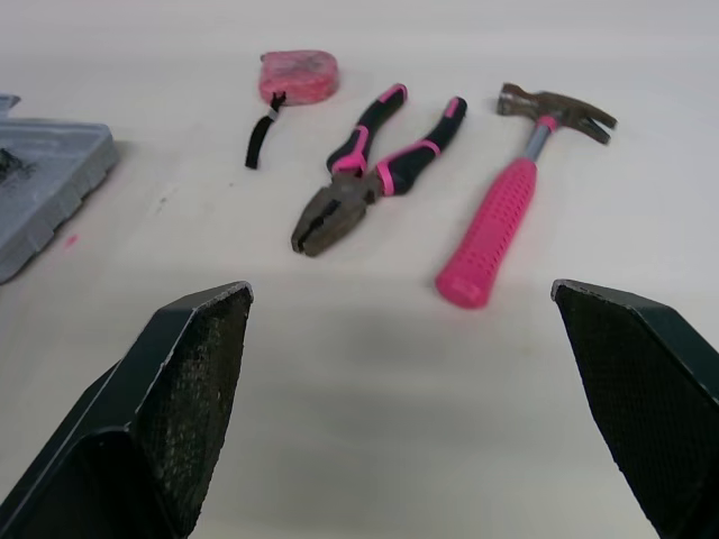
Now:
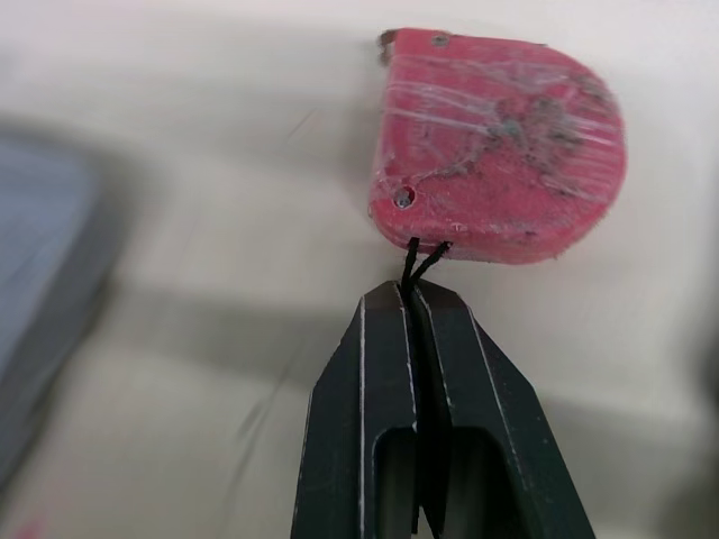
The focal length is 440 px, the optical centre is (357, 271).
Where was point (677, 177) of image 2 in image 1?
[326, 122]
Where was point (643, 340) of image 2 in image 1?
[305, 162]
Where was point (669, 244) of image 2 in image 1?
[319, 138]
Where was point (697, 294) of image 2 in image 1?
[326, 149]
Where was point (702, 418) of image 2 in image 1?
[320, 176]
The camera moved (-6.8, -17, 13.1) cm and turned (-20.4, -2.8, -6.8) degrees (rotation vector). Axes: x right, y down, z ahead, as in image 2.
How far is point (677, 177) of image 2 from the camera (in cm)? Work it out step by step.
In image 1: (326, 122)
Lens distortion: too large to triangulate
Estimated depth ~ 10.4 cm
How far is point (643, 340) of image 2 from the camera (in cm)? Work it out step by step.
In image 1: (305, 162)
Lens distortion: small
Corrected for the turn = (305, 162) rotated by (20.4, 2.8, 6.8) degrees = (346, -33)
Disparity in y = -33 - 340 = -373 px
Pixels from centre = -33 - 271 = -304 px
Depth = (focal length * move down - pixels from centre * move ahead) / disparity = (440 * (-17) - (-304) * 13.1) / (-373) = (-7480 - (-3982.4)) / (-373) = -3497.6 / (-373) = 9.4 cm
